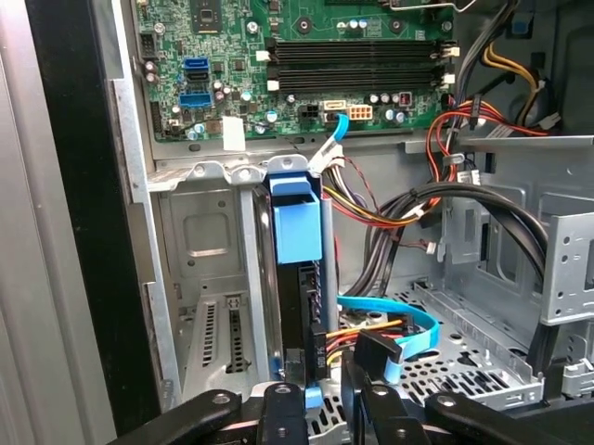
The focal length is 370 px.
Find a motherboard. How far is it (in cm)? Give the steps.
Position in the image: (281, 65)
Edge pixels: (143, 70), (450, 70)
Size in pixels = 450 − 143 = 307 px
True size ≈ 23.4 cm
Depth = focal length × true size / size in pixels = 370 × 23.4 / 307 = 28.2 cm
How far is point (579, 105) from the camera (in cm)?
31.7
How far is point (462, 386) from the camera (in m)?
0.217
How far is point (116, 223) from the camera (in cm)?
13.3
